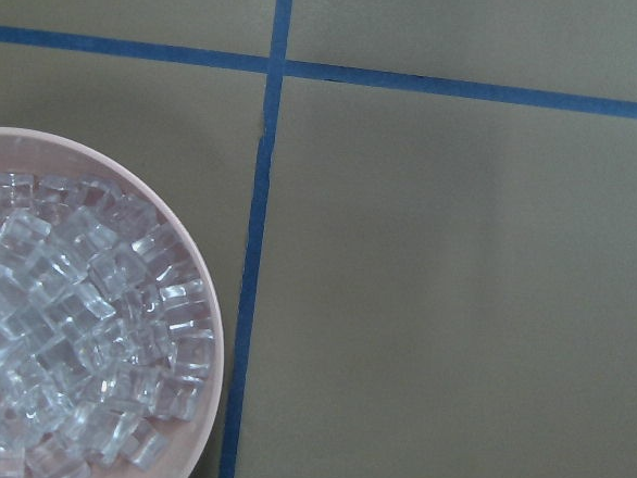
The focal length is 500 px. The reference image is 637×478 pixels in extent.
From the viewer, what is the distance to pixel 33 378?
0.856 ft

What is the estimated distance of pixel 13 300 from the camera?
259 mm

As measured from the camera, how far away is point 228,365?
0.317 metres

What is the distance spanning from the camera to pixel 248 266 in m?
0.317

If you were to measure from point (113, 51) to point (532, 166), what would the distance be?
10.75 inches

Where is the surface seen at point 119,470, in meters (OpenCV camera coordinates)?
(-0.107, 0.125, 0.268)

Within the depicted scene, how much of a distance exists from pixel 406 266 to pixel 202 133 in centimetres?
15.3

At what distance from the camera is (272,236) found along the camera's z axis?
0.317 meters

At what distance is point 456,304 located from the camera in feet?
1.050

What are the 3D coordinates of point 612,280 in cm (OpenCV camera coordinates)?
(18.7, 2.7, 32.1)

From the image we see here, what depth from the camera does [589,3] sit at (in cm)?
31.8

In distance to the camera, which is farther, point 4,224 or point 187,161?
point 187,161

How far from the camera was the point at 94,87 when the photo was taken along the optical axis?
31.4 centimetres

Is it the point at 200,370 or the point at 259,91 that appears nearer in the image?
the point at 200,370

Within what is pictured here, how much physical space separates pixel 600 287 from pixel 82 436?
0.319 m

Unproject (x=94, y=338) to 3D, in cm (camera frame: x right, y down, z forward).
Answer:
(-11.8, 5.2, 26.3)

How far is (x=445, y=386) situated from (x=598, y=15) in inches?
10.00

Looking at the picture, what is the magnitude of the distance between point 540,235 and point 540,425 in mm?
122

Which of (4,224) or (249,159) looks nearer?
(4,224)

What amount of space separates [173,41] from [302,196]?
0.414 ft

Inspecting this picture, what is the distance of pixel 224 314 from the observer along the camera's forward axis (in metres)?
0.317
